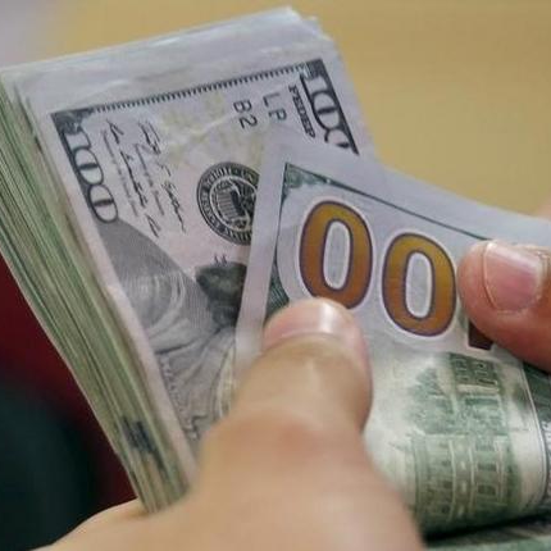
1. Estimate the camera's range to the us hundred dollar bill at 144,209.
0.314m
